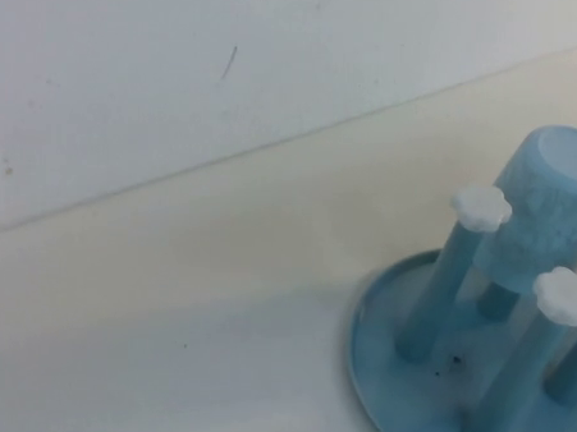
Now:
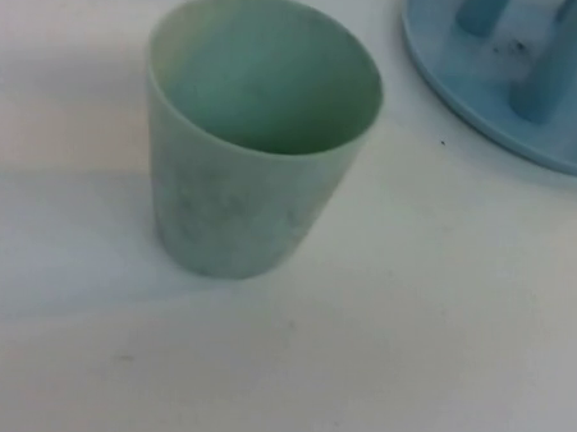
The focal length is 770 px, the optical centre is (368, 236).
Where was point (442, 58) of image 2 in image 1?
[392, 404]
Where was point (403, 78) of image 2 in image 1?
out of view
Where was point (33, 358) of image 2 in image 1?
out of view
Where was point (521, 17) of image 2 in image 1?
[449, 322]
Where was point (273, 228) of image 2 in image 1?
out of view
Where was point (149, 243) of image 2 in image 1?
out of view
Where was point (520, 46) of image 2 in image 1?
[456, 360]
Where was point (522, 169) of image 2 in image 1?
out of view
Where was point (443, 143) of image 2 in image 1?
out of view
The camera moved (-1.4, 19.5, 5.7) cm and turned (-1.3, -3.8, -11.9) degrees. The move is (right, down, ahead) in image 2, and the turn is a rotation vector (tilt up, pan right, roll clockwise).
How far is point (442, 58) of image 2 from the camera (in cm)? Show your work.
In image 1: (392, 404)
Lens distortion: small
With the camera's turn undone = (392, 404) rotated by (1.3, 3.8, 11.9) degrees = (409, 393)
Parallax in y = 393 - 58 = 335 px
Pixels from centre = 393 - 236 = 157 px
Depth = (focal length × move down - pixels from centre × move ahead) / parallax = (770 × 19.5 - 157 × 5.7) / 335 = (15015 - 894.9) / 335 = 14120.1 / 335 = 42.1 cm
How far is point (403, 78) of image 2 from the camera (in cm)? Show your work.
In image 1: out of view, so can't triangulate
Depth by eye ≈ 41.6 cm
